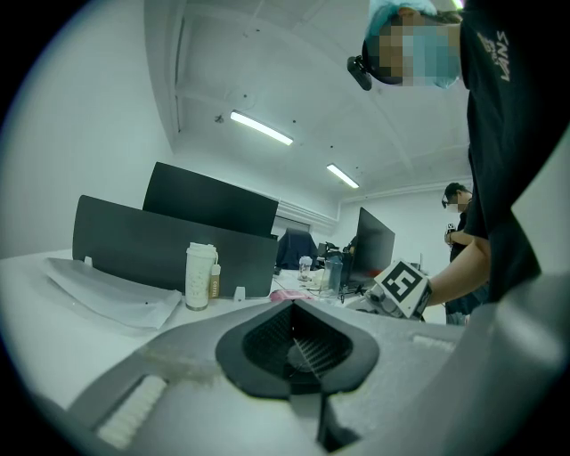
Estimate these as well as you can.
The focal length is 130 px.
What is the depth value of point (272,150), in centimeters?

Somewhere near 296.1 cm.

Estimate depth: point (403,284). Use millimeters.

The depth is 160 mm.

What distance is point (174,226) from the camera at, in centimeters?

34.9 cm from the camera.

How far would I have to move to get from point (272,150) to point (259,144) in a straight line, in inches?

It comes to 12.8 in.

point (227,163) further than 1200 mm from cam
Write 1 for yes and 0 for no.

1

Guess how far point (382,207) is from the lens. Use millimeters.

Somewhere near 3062 mm.

